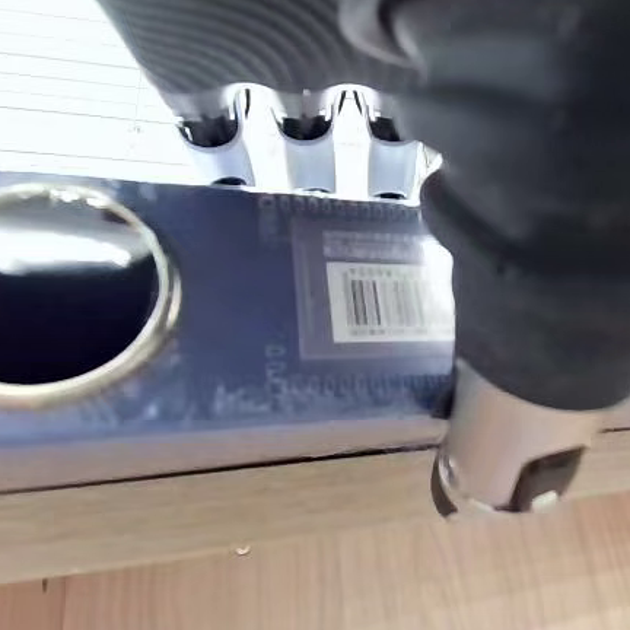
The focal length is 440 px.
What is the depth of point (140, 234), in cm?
8.8
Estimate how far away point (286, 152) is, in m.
0.120
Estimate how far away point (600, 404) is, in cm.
7.6
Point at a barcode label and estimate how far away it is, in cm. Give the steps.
Position in the image: (381, 302)
Opposite edges: (390, 264), (390, 341)
Apparent size = 341 - 264 = 77 px
Actual size ~ 1.9 cm
Distance from the camera = focal length * actual size / apparent size = 440 * 1.9 / 77 = 10.9 cm
